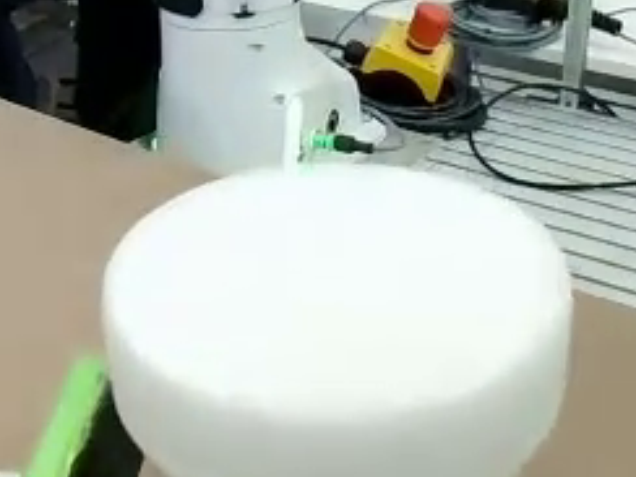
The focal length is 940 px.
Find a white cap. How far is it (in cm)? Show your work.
Position in the image: (340, 337)
Edge pixels: (108, 340), (566, 340)
Size in the image = 566 - 108 = 458 px
Real size ≈ 4.6 cm
Distance from the camera = focal length * real size / size in the image = 940 * 4.6 / 458 = 9.4 cm
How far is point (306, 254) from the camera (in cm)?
10.2
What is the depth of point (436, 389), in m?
0.082
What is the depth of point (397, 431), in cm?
8.0
